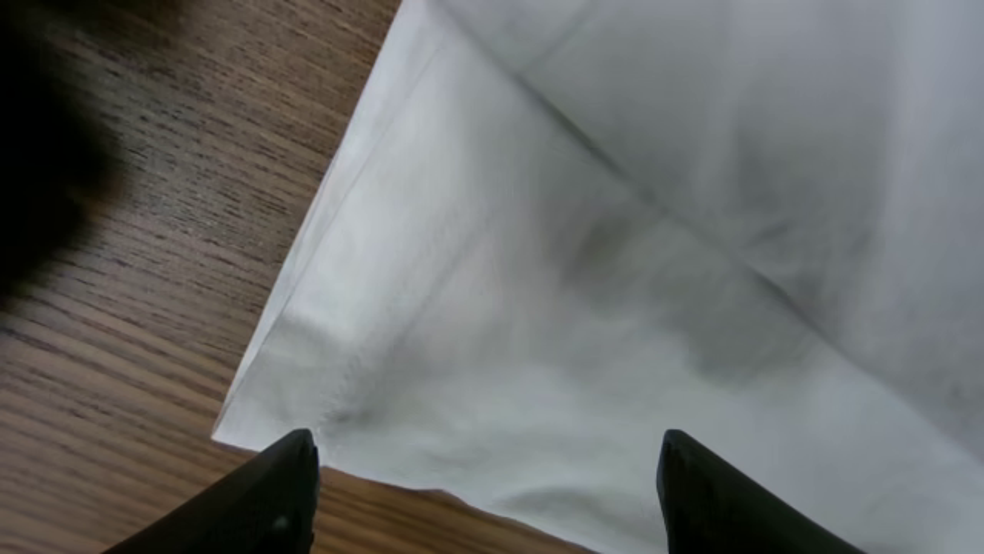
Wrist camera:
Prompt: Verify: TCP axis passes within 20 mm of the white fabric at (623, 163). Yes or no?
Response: no

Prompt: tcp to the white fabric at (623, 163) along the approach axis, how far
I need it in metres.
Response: 0.026

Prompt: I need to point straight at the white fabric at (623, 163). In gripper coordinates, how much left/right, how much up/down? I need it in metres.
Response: right 0.026, up 0.050

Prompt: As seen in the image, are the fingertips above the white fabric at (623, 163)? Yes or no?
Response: no

